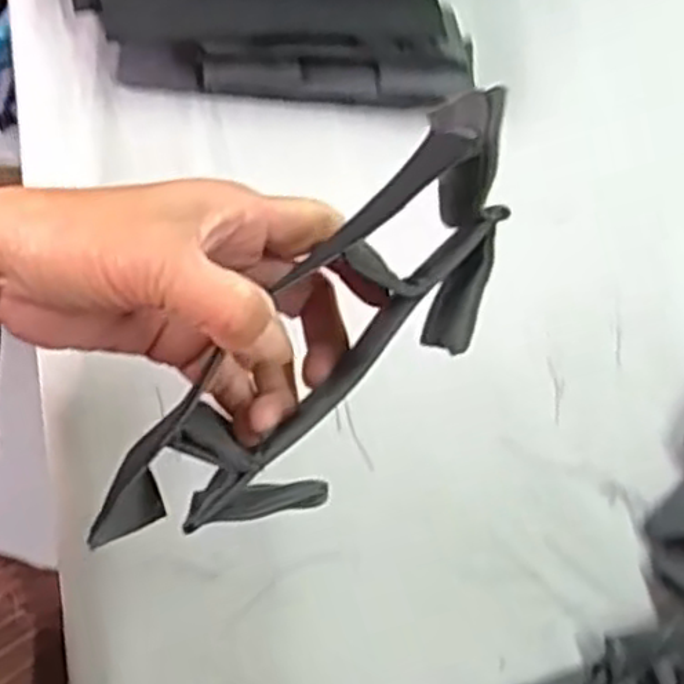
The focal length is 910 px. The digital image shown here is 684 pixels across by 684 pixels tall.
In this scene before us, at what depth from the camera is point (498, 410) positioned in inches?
18.18

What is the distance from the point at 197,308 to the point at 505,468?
229mm

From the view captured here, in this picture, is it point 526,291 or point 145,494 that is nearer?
point 145,494

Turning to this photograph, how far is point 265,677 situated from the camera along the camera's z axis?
384 mm

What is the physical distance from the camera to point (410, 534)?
1.403ft

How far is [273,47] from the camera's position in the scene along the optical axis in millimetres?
495

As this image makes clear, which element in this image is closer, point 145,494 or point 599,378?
point 145,494

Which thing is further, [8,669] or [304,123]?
[304,123]

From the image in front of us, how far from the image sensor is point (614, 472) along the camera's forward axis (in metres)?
0.453

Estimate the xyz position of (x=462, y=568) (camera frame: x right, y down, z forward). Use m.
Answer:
(0.056, 0.106, 0.425)

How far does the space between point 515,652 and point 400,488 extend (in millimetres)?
90

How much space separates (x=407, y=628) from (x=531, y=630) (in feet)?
0.190

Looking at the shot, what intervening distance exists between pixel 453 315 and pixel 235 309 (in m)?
0.077

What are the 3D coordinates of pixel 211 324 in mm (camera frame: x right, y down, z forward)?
(-40, -5, 275)

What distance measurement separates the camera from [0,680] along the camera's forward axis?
410 mm

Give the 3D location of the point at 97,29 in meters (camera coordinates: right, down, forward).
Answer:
(-0.137, -0.175, 0.507)

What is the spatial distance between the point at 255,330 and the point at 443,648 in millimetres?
200

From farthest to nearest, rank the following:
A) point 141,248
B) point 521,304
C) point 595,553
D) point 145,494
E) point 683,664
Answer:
point 521,304
point 595,553
point 683,664
point 145,494
point 141,248

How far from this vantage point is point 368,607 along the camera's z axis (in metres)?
0.407

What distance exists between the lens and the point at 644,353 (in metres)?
0.482

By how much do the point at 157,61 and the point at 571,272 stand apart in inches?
9.88

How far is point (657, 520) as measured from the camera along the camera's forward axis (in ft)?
1.444

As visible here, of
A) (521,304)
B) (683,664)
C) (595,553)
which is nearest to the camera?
(683,664)
